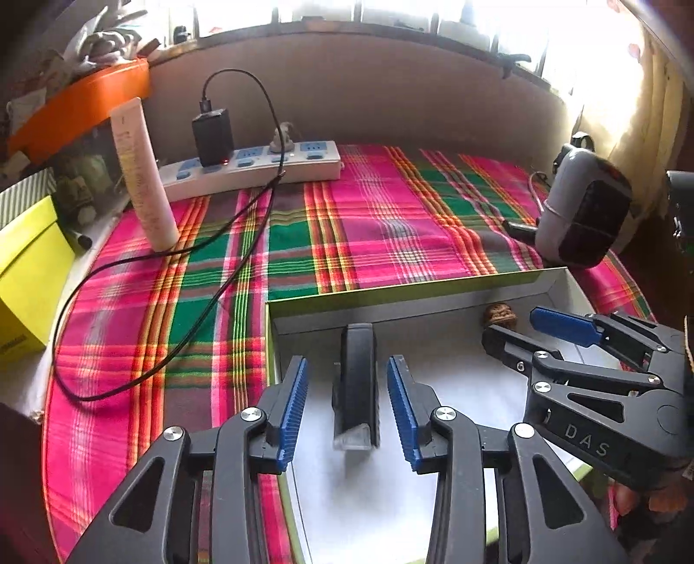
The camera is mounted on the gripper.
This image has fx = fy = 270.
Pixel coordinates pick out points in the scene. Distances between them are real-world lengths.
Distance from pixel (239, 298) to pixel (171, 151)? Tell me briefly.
I'd say 40 centimeters.
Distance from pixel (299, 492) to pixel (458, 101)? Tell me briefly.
I'd say 59 centimeters.
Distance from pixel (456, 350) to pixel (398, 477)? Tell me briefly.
I'd say 9 centimeters.
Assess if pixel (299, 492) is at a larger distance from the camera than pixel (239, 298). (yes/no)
No
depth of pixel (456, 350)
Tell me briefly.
That's 16 centimeters.
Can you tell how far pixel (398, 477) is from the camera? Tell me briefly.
Estimated at 11 centimeters.
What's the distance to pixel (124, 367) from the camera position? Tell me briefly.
Depth: 14 centimeters.
